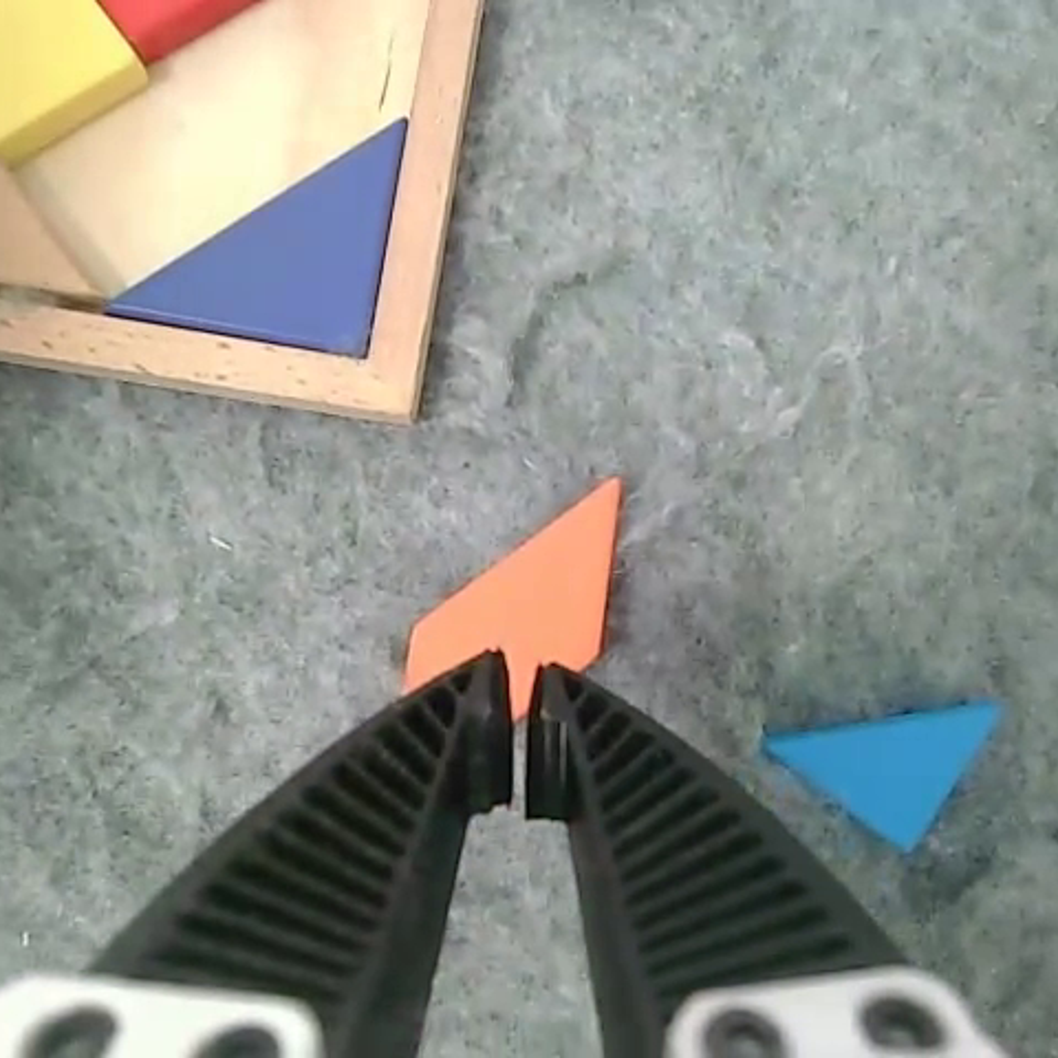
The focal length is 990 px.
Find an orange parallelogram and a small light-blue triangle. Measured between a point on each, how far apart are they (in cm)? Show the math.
Orange parallelogram: pixel (527, 598), depth ≈ 18.5 cm
Small light-blue triangle: pixel (882, 761), depth ≈ 19.2 cm
Offset in the image plane ≈ 7.5 cm
Depth offset = 19.2 - 18.5 = 0.7 cm
Distance = √(offset in the image plane² + depth offset²) = √(7.5² + 0.7²) = 7.5 cm
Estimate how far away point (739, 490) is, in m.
0.200
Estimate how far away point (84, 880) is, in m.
0.180
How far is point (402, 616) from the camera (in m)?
0.191
